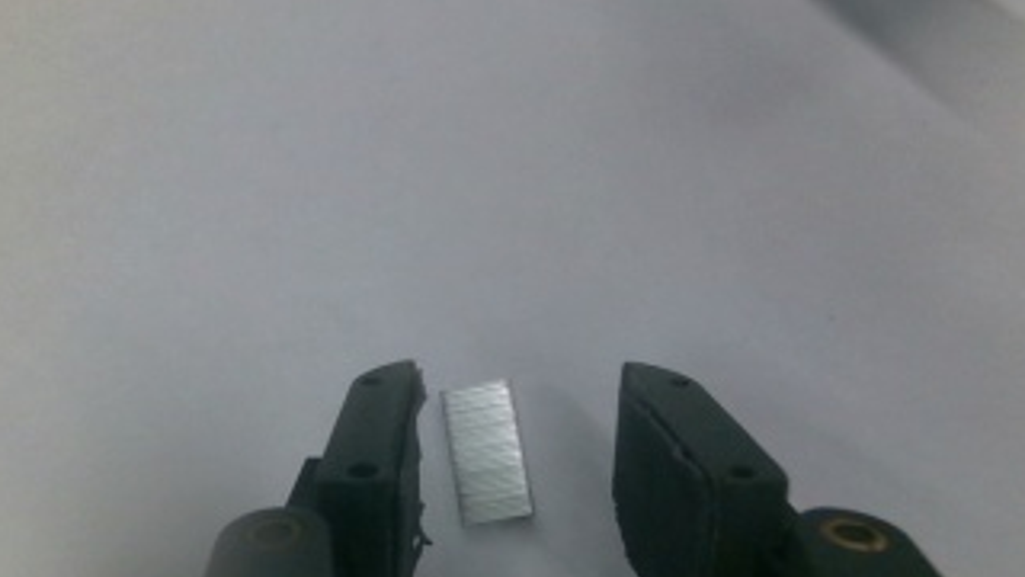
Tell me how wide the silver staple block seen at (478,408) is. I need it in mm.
12 mm
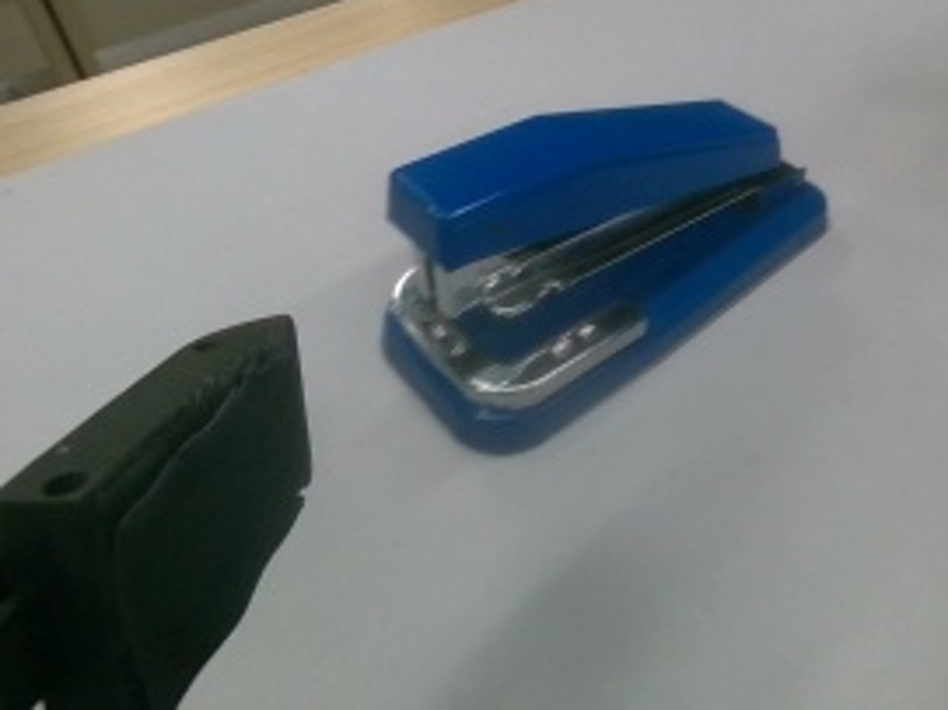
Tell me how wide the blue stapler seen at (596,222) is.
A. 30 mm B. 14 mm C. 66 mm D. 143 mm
C.
